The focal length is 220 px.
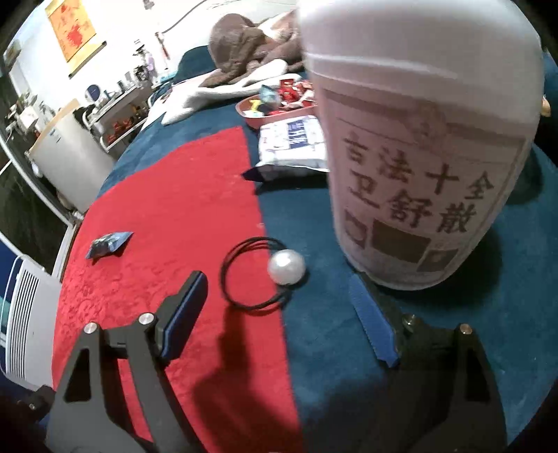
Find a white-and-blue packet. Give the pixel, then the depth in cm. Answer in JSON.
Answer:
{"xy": [293, 143], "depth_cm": 21.6}

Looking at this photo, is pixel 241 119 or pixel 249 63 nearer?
pixel 241 119

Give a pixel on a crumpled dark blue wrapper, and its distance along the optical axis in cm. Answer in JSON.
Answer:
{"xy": [108, 244], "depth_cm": 20.6}

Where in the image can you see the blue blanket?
(500, 313)

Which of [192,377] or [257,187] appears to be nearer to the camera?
[192,377]

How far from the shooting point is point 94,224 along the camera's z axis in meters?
0.288

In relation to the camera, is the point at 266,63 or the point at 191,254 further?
the point at 266,63

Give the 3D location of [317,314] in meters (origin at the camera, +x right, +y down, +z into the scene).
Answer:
(0.027, 0.060, 0.129)

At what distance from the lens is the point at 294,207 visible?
0.194 m

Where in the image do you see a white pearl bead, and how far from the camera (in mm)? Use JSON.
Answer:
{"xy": [286, 267], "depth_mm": 141}

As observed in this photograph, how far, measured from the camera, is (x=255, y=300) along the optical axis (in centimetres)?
14.6

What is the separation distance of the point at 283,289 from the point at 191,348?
8.2 cm

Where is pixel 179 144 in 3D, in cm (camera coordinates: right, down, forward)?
(-18.7, -15.0, 36.4)

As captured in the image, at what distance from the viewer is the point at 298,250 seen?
0.541 ft

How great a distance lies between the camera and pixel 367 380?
90mm

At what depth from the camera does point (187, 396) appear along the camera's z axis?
0.336ft

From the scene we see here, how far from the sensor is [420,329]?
6.1cm

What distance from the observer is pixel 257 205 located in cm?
20.6

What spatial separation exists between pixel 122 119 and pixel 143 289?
169.3cm

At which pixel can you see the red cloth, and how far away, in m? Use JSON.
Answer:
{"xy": [167, 209], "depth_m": 0.236}

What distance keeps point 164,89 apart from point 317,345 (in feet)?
5.080

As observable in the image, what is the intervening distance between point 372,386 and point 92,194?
1934mm
